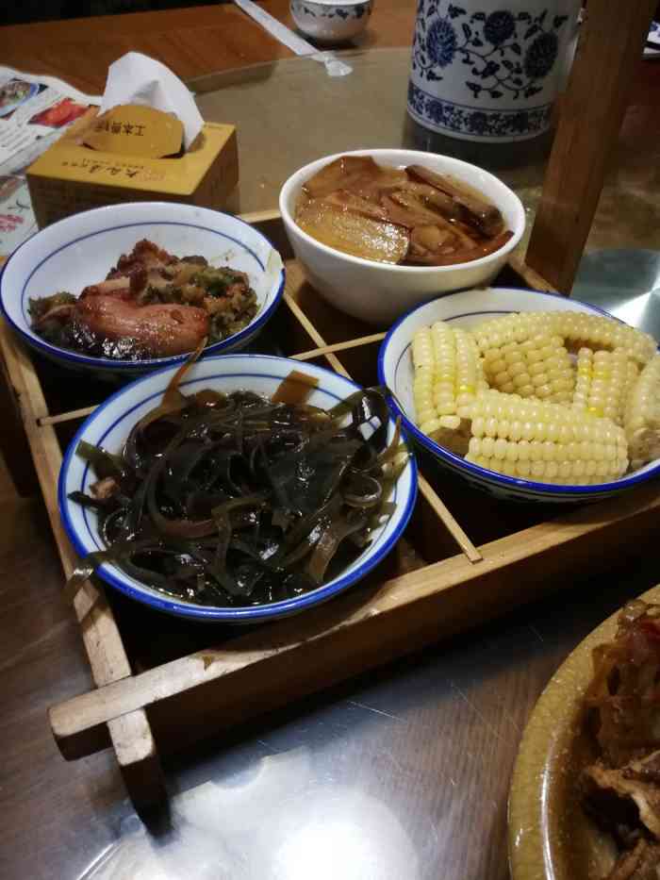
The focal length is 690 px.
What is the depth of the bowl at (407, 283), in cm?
44.4
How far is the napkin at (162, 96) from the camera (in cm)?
50.9
